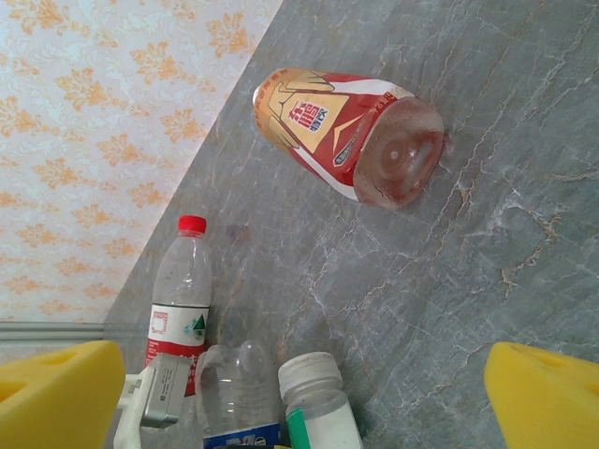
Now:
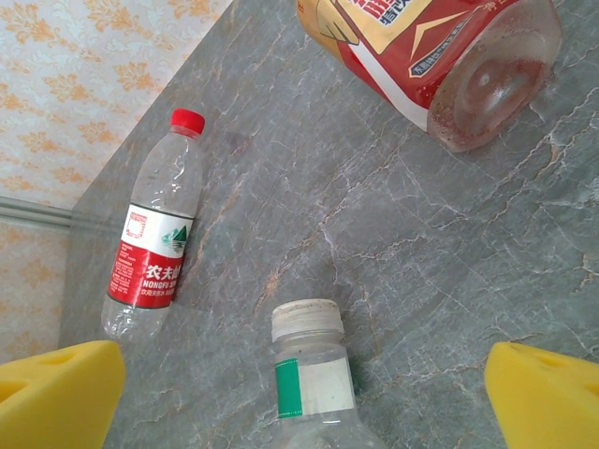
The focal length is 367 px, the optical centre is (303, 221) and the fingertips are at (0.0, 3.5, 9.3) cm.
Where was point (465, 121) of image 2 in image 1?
[390, 186]
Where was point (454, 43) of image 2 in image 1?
[358, 138]
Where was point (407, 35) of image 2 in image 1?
[329, 136]
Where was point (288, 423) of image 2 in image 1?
out of view
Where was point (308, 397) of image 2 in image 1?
[322, 445]
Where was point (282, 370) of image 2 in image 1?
[291, 422]
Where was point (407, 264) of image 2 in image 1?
[381, 308]
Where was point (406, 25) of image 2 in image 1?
[327, 130]
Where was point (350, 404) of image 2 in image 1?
[358, 445]
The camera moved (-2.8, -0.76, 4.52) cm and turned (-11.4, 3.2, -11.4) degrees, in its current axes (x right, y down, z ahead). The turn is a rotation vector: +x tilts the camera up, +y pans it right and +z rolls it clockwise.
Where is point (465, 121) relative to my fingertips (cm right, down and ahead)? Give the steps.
Same point in image 1: (390, 186)
Lens distortion: small
Without the rotation = (390, 186) rotated by (11.4, -3.2, 11.4) degrees = (384, 128)
Disparity in x = 384 − 465 = -81 px
Pixels from centre = 384 − 303 = 81 px
Depth = (focal length × move right − pixels from centre × move ahead) / disparity = (367 × (-2.8) − 81 × 4.52) / (-81) = (-1027.6 − 366.12) / (-81) = -1393.72 / (-81) = 17.2 cm
Right of the camera = (x − centre x) × depth / focal length = (465 − 303) × 17.2 / 367 = 7.6 cm
Down from the camera = (y − centre y) × depth / focal length = (121 − 221) × 17.2 / 367 = -4.7 cm
Offset = (right, down, depth) − fingertips = (7.6, -4.7, 17.2) − (0.0, 3.5, 9.3) = (7.6, -8.2, 7.9) cm
Is that point where the fingertips would close? no
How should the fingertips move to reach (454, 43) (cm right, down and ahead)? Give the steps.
Same point in image 1: (358, 138)
Lens distortion: small
Without the rotation = (358, 138) rotated by (11.4, -3.2, 11.4) degrees = (364, 70)
Disparity in x = 364 − 454 = -90 px
Pixels from centre = 364 − 303 = 61 px
Depth = (focal length × move right − pixels from centre × move ahead) / disparity = (367 × (-2.8) − 61 × 4.52) / (-90) = (-1027.6 − 275.72) / (-90) = -1303.32 / (-90) = 14.5 cm
Right of the camera = (x − centre x) × depth / focal length = (454 − 303) × 14.5 / 367 = 6.0 cm
Down from the camera = (y − centre y) × depth / focal length = (43 − 221) × 14.5 / 367 = -7.0 cm
Offset = (right, down, depth) − fingertips = (6.0, -7.0, 14.5) − (0.0, 3.5, 9.3) = (6.0, -10.5, 5.2) cm
Is that point where the fingertips would close? no
